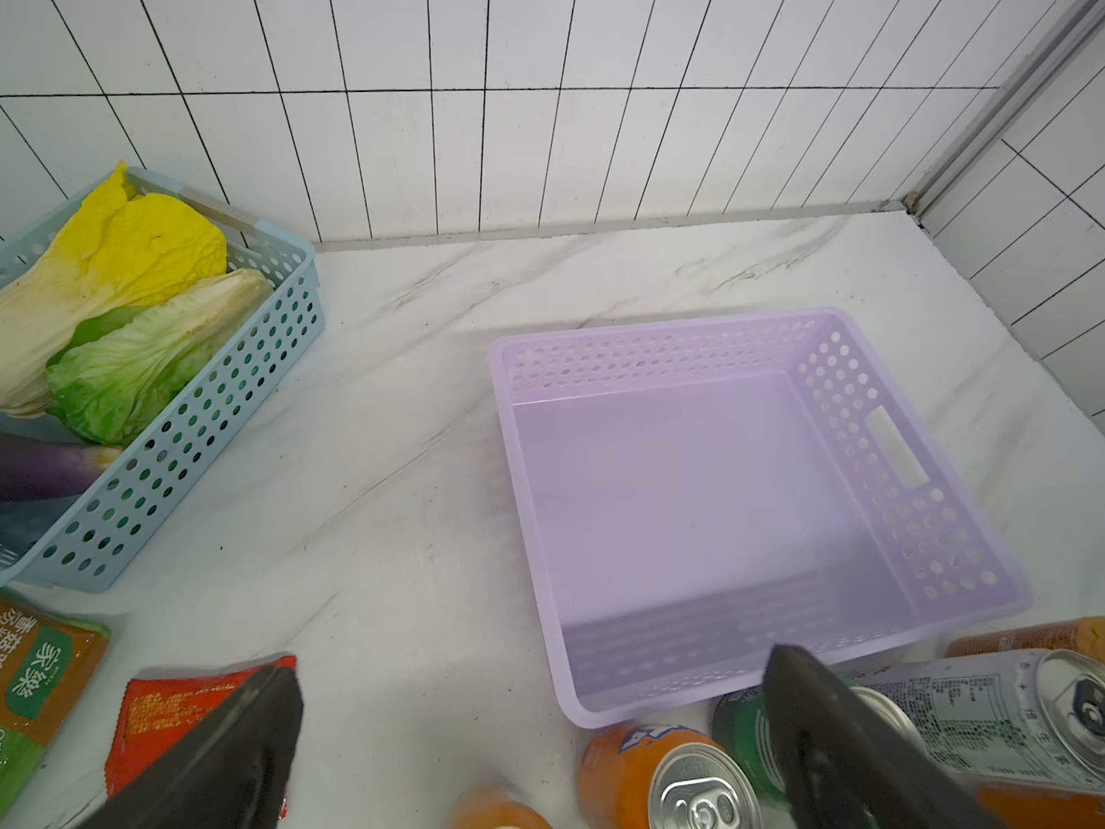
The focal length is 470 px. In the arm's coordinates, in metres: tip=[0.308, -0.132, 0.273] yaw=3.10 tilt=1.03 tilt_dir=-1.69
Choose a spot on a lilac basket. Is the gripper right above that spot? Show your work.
Lilac basket: pixel (666, 329)
Where the gripper would land: (454, 710)
Gap right in the image ~ 0.162 m
Gap up in the image ~ 0.259 m
Image right, in the arm's axes = (cos(yaw), sin(yaw)) = (cos(3.10), sin(3.10)) = (-0.999, 0.042)
Image up, in the arm's axes = (-sin(yaw), cos(yaw)) = (-0.042, -0.999)
Move = gap right * image right + gap up * image up = 0.162 * (-0.999, 0.042) + 0.259 * (-0.042, -0.999) = (-0.173, -0.252) m
New position = tip + move = (0.308, -0.132) + (-0.173, -0.252) = (0.135, -0.384) m
Distance to move = sqrt((-0.173)**2 + (-0.252)**2) = 0.306 m
Lined up (within 0.02 m)? 0.306 >= 0.02, so no
